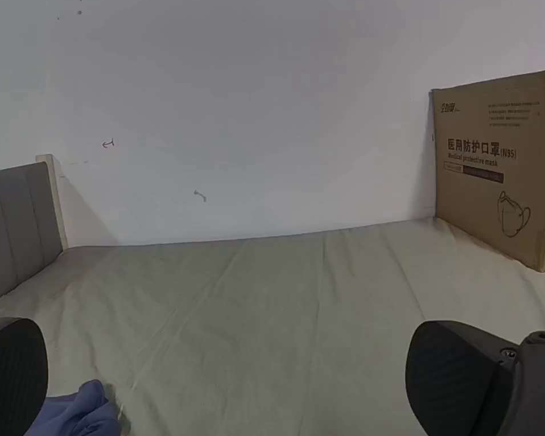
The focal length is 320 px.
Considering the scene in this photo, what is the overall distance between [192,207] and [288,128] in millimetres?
456

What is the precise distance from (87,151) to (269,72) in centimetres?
74.8

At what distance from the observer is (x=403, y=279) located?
767 millimetres

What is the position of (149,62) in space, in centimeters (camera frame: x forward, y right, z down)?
(100.8, -43.7, -55.3)

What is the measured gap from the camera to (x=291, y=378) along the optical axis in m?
0.488

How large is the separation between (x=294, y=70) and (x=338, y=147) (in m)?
0.319

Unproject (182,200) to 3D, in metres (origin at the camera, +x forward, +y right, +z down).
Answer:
(1.156, -0.330, -0.062)

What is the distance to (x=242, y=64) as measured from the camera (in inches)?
40.98

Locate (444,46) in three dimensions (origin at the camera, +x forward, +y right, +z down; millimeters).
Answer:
(1070, 718, -651)

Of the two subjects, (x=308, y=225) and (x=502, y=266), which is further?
(x=308, y=225)

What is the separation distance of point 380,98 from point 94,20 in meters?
1.138

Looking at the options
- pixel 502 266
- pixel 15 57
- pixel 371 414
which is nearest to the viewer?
pixel 371 414

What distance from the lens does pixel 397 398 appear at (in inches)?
16.34

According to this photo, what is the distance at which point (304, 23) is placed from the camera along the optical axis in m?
1.015

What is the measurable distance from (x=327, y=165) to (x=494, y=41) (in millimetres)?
970

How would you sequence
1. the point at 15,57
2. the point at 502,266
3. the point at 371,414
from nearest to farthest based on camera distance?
the point at 371,414
the point at 502,266
the point at 15,57

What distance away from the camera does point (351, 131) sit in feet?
3.741

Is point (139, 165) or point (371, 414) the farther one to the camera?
point (139, 165)

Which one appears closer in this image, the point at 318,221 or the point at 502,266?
the point at 502,266

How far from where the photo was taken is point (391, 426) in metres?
0.368

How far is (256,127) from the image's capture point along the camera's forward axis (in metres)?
1.108

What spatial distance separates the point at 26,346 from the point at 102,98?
1.205 m

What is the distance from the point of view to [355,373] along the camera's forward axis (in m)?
0.483
